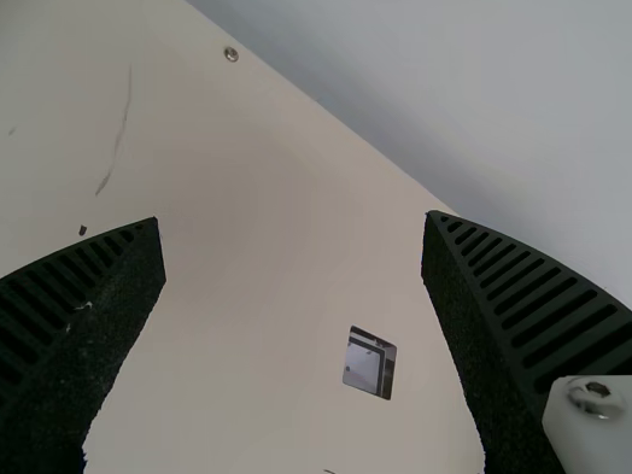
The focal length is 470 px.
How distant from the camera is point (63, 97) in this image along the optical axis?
1.011 feet

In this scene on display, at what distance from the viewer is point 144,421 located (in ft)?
0.96

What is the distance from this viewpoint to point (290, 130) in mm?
430

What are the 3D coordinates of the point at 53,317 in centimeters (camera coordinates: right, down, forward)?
(-4.9, 1.5, 9.0)

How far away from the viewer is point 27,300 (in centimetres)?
9.3

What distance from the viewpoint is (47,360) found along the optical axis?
80 mm

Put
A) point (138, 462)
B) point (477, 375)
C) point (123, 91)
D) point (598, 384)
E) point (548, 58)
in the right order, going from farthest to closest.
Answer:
1. point (548, 58)
2. point (123, 91)
3. point (138, 462)
4. point (477, 375)
5. point (598, 384)

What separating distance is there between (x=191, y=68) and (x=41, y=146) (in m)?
0.14

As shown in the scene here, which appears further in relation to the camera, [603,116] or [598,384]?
[603,116]

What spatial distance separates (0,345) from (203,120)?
12.38 inches

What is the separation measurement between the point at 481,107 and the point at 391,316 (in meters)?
0.23

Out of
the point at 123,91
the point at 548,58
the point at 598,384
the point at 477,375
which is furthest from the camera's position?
the point at 548,58

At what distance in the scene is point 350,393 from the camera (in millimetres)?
400

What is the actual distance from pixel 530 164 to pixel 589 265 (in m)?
0.25

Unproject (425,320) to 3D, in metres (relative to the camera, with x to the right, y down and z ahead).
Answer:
(0.113, 0.086, 0.486)

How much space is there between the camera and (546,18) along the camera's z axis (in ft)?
1.26

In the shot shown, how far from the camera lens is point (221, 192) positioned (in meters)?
0.37

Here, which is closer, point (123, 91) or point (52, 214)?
point (52, 214)

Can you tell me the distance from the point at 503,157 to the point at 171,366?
41.4 centimetres

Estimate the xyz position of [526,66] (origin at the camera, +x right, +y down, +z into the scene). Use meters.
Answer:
(0.195, -0.157, 0.425)

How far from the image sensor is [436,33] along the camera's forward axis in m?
0.41

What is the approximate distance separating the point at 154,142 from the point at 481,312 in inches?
11.99

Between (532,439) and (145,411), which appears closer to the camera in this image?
(532,439)
